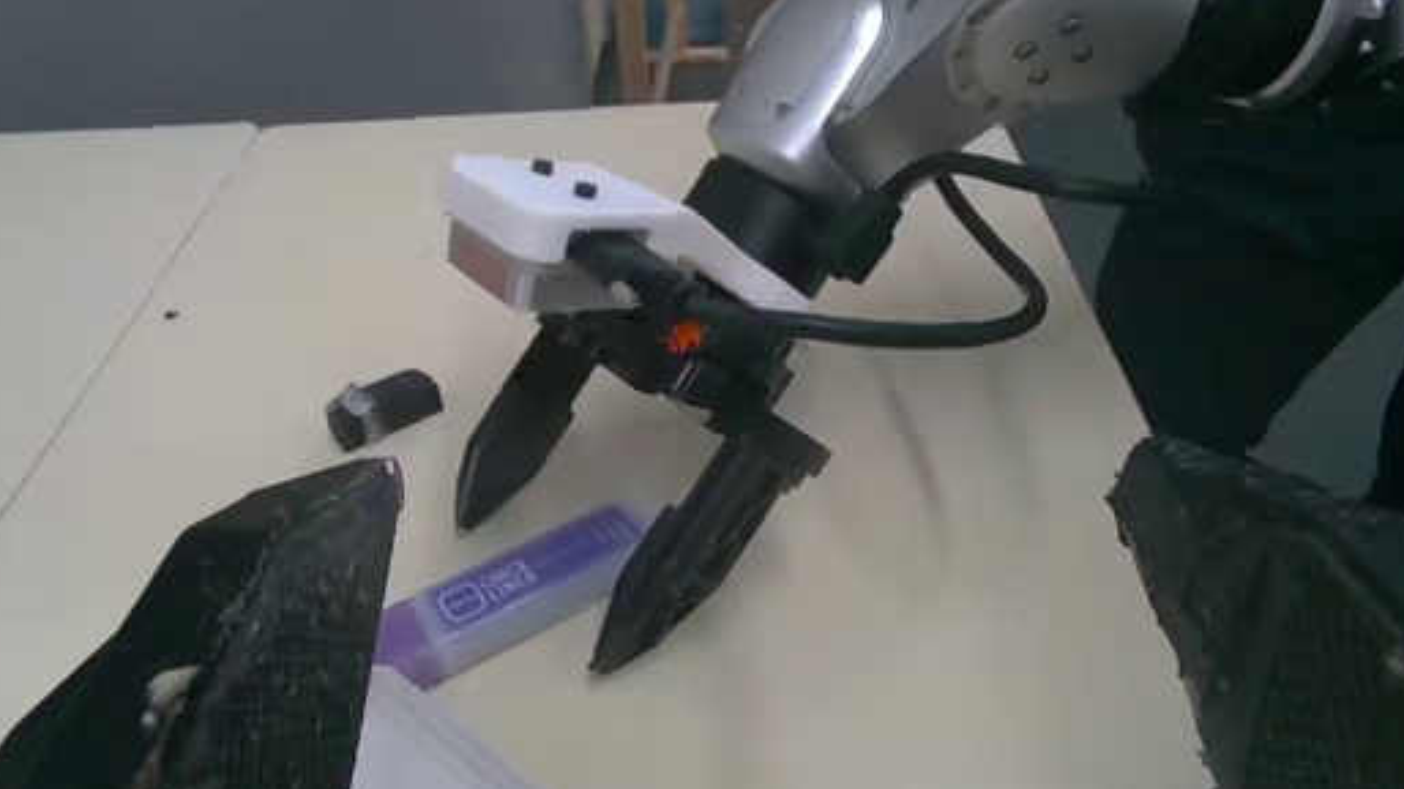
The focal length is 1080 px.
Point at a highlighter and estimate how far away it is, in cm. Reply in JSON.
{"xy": [460, 604], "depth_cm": 30.1}
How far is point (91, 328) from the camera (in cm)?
43.8
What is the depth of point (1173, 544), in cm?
9.2
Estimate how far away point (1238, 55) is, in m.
0.293
